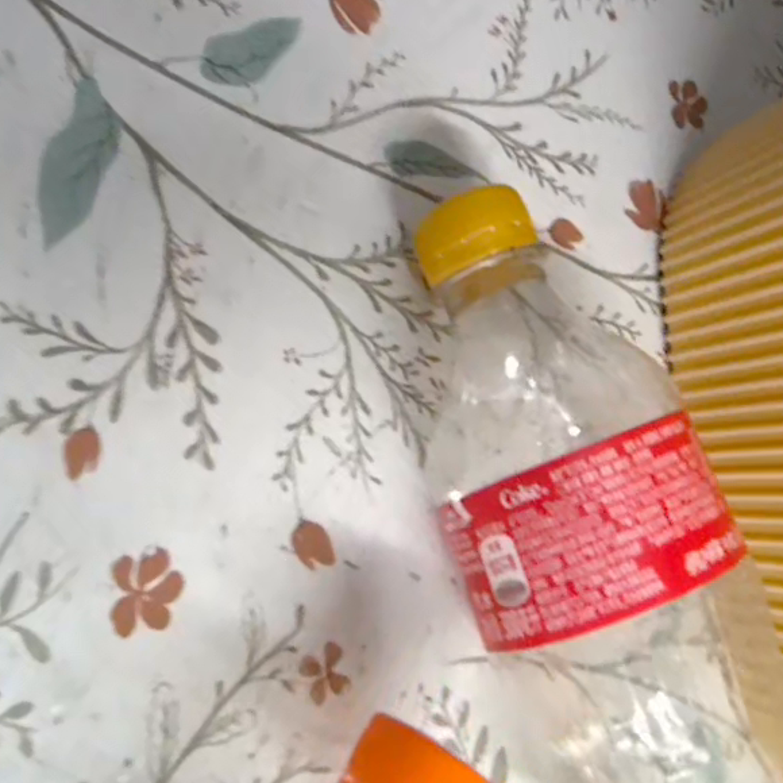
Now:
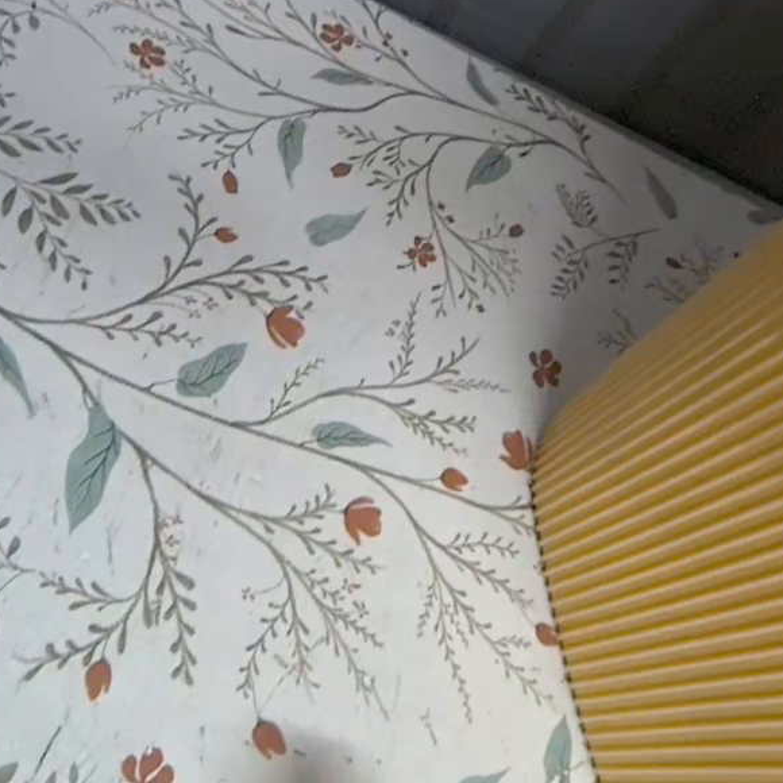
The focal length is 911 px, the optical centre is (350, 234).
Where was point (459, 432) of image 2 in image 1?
[576, 174]
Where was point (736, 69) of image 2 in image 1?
out of view
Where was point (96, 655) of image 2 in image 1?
[79, 420]
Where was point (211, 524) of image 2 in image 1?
[244, 260]
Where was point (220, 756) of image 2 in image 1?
[248, 563]
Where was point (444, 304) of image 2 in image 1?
[567, 3]
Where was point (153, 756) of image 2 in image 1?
[156, 559]
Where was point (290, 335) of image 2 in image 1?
[361, 17]
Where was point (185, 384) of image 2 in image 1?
[214, 65]
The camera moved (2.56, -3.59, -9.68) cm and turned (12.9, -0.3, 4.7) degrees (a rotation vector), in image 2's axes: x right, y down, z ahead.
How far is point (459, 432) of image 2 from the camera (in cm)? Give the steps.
Match in image 1: (576, 174)
Lens distortion: small, but non-square pixels can throw off triangulation
Estimated depth ≈ 36.5 cm
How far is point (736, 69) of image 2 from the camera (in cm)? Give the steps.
Match in image 1: out of view, so can't triangulate
Estimated depth ≈ 46.7 cm
